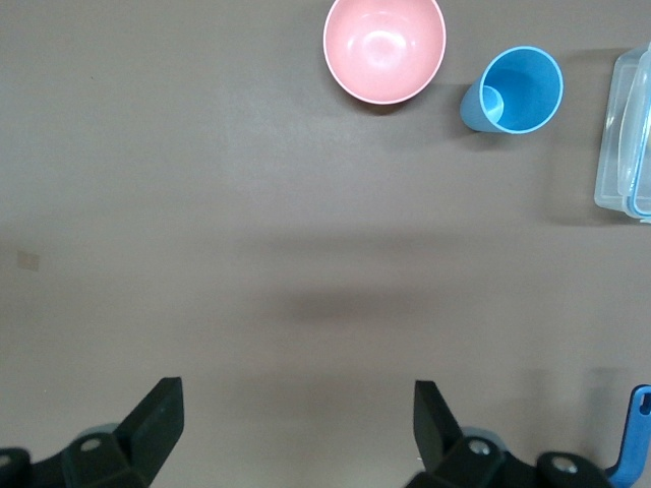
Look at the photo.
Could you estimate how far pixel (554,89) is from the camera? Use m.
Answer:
0.397
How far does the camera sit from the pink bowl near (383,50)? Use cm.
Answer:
46.7
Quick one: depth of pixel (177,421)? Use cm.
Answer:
14.6
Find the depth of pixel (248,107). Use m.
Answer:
0.494
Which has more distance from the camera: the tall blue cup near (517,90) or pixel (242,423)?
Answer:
pixel (242,423)
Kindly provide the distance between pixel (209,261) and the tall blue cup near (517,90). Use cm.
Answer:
43.6
